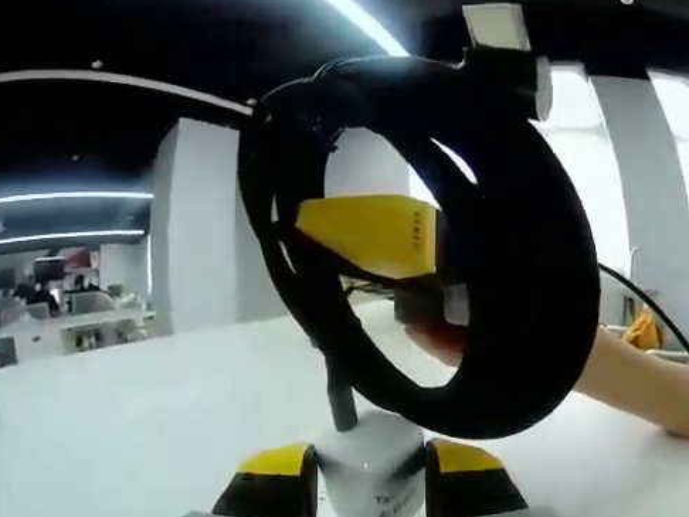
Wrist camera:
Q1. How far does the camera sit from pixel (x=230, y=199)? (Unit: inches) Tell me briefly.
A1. In this image, the depth of pixel (x=230, y=199) is roughly 110.3 inches.

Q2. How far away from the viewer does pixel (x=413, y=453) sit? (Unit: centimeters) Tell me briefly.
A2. The range from the camera to pixel (x=413, y=453) is 9.2 centimeters.

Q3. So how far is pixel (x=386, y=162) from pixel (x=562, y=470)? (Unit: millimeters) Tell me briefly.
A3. The segment joining pixel (x=386, y=162) and pixel (x=562, y=470) has a length of 2640 millimeters.

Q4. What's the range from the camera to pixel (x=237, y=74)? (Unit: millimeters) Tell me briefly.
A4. In camera coordinates, pixel (x=237, y=74) has a depth of 2150 millimeters.

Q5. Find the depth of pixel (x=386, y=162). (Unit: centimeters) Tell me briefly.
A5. From the viewpoint of this photo, pixel (x=386, y=162) is 256.5 centimeters away.

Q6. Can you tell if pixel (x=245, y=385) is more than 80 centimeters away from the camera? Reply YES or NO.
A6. NO

